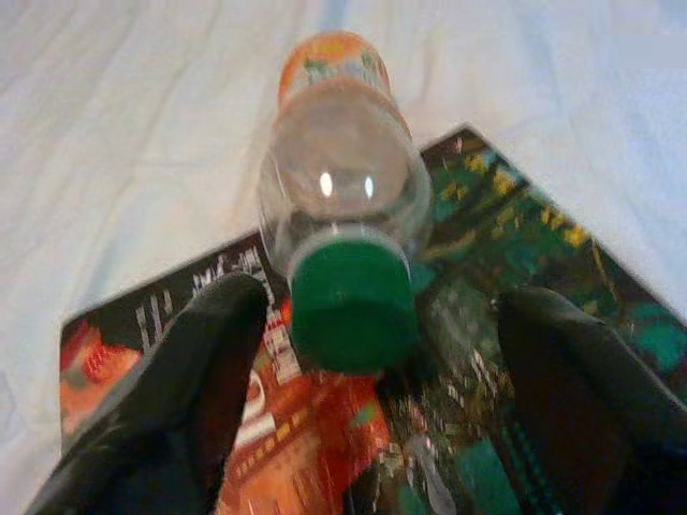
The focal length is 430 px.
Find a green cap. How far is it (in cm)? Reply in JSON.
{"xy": [354, 306], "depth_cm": 9.4}
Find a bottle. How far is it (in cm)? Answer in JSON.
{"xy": [345, 190], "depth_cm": 11.3}
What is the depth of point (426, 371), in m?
0.155
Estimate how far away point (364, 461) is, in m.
0.144
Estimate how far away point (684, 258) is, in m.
0.162
